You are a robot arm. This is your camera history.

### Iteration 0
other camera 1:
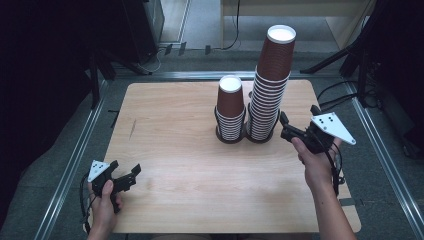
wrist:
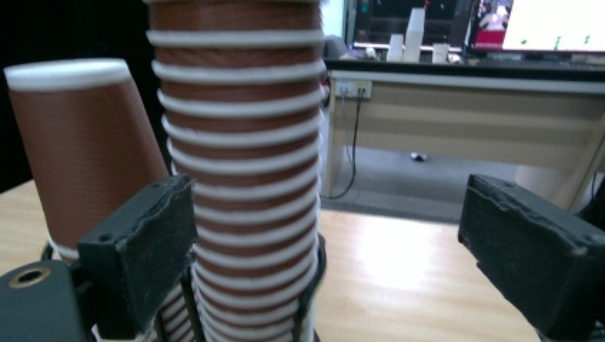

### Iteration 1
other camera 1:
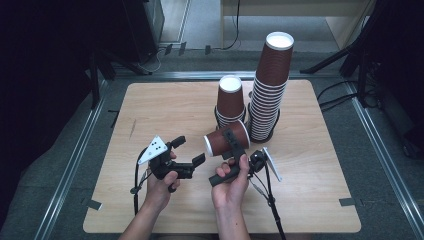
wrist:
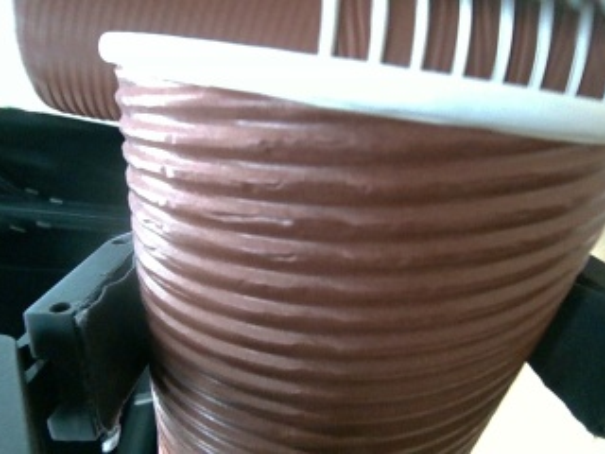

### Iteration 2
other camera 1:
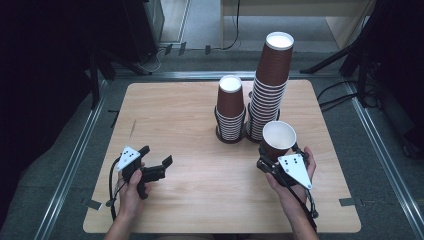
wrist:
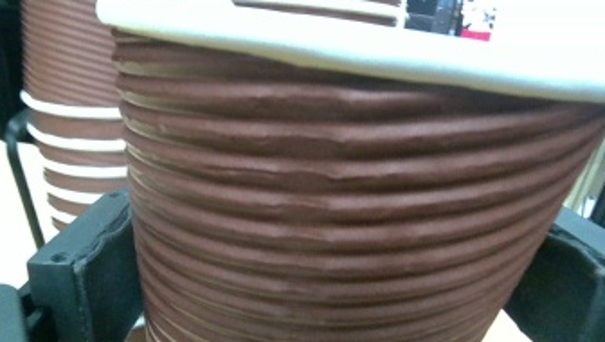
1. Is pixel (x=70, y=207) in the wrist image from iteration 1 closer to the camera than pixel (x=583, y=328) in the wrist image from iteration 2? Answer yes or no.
no
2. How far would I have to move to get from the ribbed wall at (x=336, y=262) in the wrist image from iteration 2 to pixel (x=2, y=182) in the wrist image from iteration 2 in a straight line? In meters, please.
0.49
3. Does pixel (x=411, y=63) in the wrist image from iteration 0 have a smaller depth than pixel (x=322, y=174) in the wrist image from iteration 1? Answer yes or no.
no
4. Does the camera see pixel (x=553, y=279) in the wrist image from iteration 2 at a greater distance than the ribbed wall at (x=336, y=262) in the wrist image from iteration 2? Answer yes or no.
yes
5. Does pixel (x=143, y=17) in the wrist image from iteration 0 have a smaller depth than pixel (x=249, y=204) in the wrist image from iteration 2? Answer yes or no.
no
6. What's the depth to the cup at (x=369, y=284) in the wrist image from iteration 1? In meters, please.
0.05
